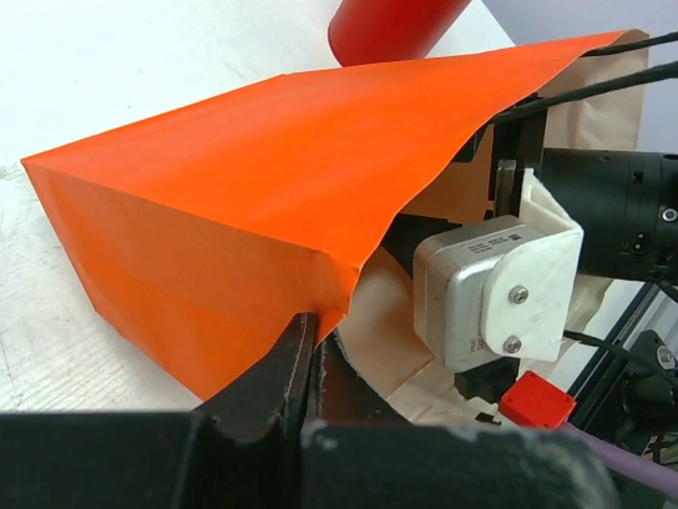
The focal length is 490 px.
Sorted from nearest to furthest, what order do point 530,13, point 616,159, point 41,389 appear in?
point 616,159
point 41,389
point 530,13

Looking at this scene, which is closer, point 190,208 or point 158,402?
point 190,208

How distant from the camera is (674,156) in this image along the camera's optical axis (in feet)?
0.645

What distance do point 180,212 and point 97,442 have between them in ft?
0.463

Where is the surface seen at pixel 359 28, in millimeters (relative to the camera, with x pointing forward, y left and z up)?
(488, -20, 222)

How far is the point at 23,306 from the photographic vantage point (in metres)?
0.325

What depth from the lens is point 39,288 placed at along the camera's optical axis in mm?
333

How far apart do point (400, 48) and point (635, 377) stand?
41.8 cm

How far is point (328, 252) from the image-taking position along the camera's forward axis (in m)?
0.118

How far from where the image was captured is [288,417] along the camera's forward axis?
0.076 metres

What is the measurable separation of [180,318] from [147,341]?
0.064 m

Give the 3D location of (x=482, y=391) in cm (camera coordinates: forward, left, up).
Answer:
(16.5, -4.9, -4.6)

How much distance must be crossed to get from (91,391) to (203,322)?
0.186 meters

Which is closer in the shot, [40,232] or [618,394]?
[40,232]

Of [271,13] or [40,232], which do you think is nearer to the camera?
[40,232]

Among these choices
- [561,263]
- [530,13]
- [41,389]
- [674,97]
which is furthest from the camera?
[530,13]

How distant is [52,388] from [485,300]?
0.976 ft

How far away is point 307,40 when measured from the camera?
0.519m

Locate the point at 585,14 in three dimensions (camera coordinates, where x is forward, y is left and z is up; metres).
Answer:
(0.653, -0.323, 0.314)

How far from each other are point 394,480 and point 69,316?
1.183 feet

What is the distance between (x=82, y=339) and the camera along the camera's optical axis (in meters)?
0.333

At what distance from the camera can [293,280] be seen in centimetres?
13.5

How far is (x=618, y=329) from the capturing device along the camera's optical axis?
0.570 meters
